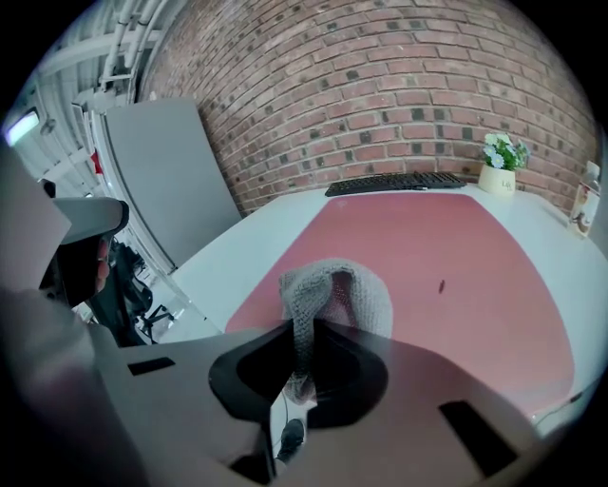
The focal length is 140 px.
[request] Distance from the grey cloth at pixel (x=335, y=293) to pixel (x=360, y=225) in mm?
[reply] 193 millimetres
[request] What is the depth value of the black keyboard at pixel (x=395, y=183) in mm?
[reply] 357 millimetres
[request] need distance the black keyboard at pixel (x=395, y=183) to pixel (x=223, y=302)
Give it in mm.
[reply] 505 millimetres
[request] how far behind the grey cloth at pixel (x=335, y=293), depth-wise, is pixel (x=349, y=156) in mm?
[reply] 386 millimetres
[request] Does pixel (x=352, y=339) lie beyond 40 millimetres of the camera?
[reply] yes
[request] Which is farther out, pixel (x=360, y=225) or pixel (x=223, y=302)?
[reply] pixel (x=360, y=225)
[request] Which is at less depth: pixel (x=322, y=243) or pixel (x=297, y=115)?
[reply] pixel (x=322, y=243)
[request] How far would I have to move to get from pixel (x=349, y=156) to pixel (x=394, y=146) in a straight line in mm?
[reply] 172 millimetres
